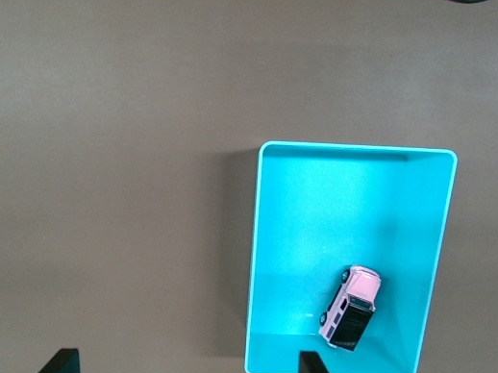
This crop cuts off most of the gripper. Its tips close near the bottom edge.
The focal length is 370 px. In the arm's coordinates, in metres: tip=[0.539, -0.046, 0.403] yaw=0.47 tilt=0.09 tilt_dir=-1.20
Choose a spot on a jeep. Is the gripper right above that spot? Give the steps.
Jeep: pixel (349, 307)
Going straight down, the gripper lands at: (210, 210)
Offset right in the picture ≈ 0.192 m
Offset up in the picture ≈ -0.129 m
Picture right, in the arm's axes = (cos(yaw), sin(yaw)) = (cos(0.47), sin(0.47)) = (0.892, 0.453)
Picture up, in the arm's axes = (-sin(yaw), cos(yaw)) = (-0.453, 0.892)
Move = offset right * picture right + offset up * picture up = 0.192 * (0.892, 0.453) + (-0.129) * (-0.453, 0.892) = (0.230, -0.028) m
New position = tip + move = (0.539, -0.046) + (0.230, -0.028) = (0.769, -0.074) m
Distance to move = sqrt(0.230^2 + (-0.028)^2) = 0.232 m
Lined up (within 0.02 m)? 0.232 >= 0.02, so no
